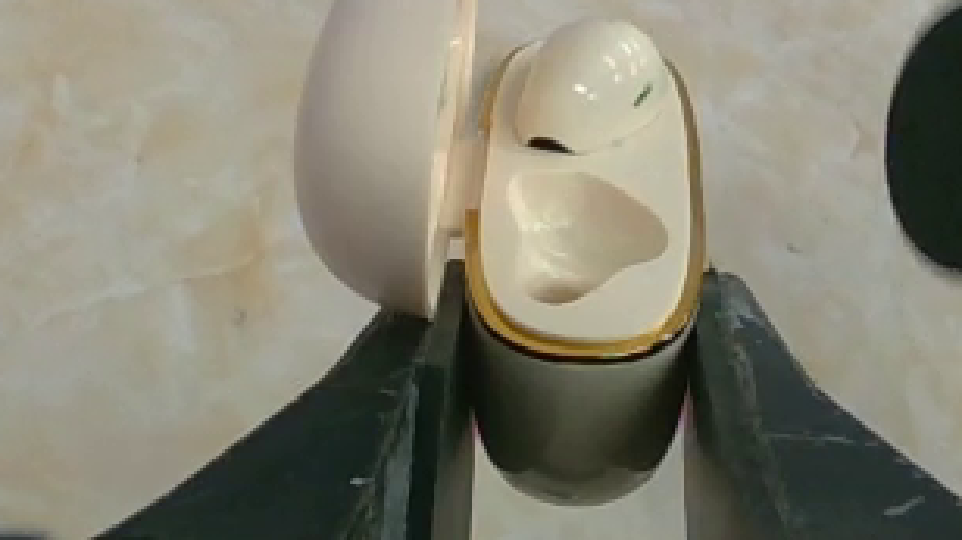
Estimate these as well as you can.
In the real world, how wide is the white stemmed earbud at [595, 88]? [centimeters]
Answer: Probably around 1.5 cm.
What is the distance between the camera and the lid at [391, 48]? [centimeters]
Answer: Somewhere near 12.2 cm.
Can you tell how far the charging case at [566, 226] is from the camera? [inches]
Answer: The charging case at [566, 226] sits about 5.1 in away.
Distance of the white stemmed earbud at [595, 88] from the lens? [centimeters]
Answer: Maybe 13.8 cm.
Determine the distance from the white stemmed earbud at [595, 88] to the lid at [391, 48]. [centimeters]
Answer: Straight line: 2.5 cm.
